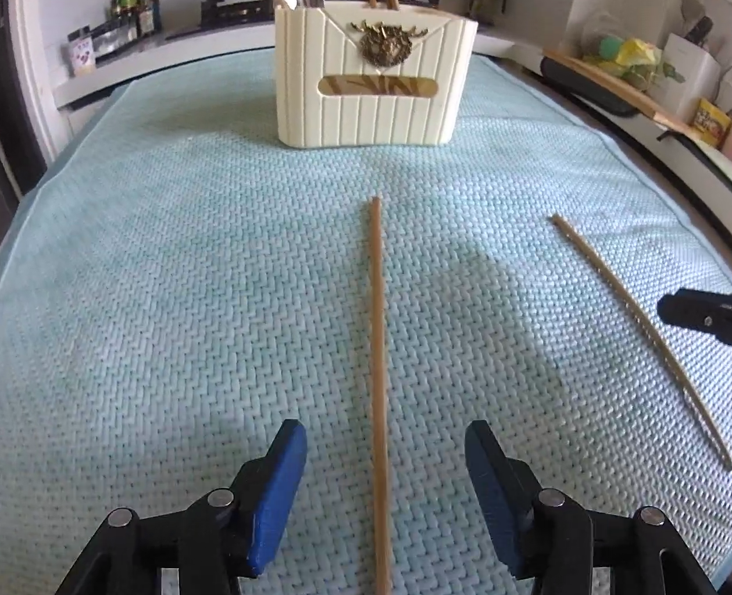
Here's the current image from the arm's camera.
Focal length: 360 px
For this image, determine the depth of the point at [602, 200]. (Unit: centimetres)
29.1 centimetres
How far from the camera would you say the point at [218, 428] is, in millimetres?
135 millimetres
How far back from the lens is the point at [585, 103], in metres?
0.519 metres
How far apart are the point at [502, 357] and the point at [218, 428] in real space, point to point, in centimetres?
13.6 centimetres
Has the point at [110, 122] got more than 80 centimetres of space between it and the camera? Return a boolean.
false
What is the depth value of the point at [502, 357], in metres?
0.165 metres
